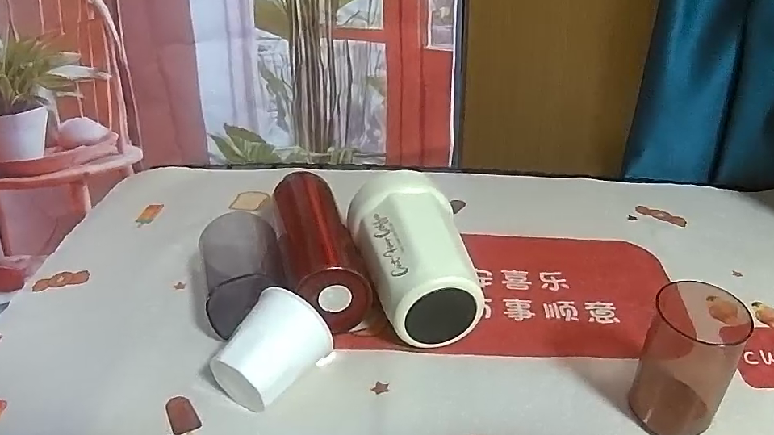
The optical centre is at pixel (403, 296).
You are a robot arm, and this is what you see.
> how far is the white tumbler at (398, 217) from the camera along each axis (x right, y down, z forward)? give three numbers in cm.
(0.9, -6.3, 46.3)
